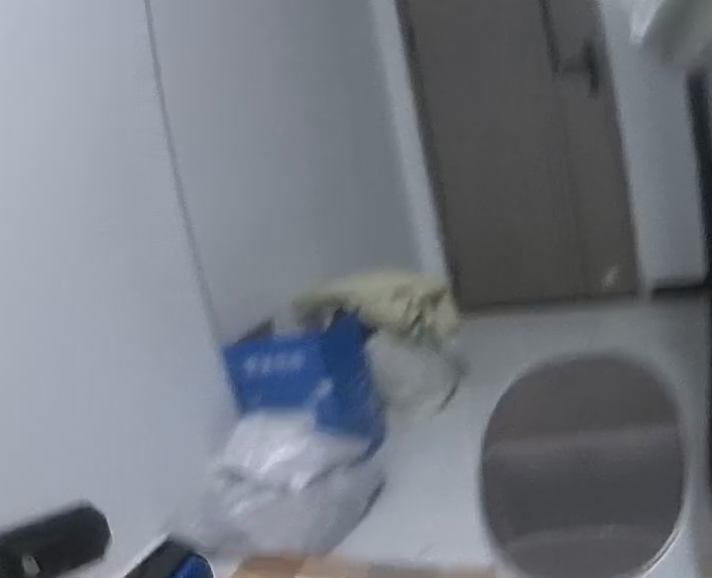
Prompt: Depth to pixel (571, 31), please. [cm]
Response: about 208.9cm

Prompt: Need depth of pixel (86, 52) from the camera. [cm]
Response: about 116.7cm

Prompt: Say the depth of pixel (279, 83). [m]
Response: about 1.770m

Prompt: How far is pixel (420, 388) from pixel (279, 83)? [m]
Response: about 0.975m

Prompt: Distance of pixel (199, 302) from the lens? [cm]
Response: about 138.9cm

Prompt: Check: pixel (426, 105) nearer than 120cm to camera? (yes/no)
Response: no

